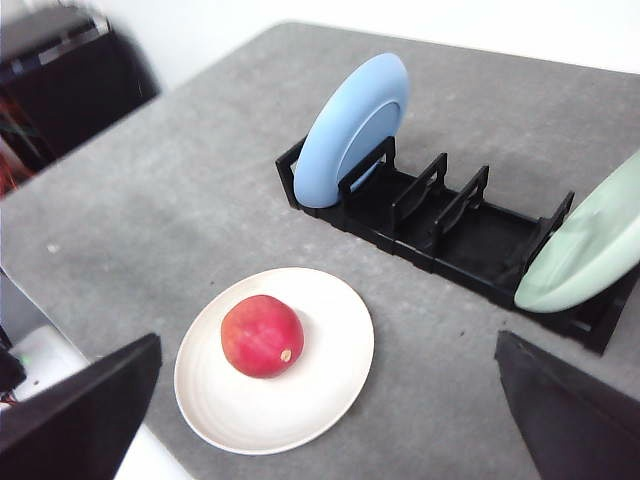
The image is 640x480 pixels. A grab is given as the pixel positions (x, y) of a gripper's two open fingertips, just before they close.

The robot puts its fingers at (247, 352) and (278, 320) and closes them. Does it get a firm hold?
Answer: No

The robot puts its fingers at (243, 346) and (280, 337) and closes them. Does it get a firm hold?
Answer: No

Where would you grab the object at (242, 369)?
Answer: [[230, 372], [293, 303]]

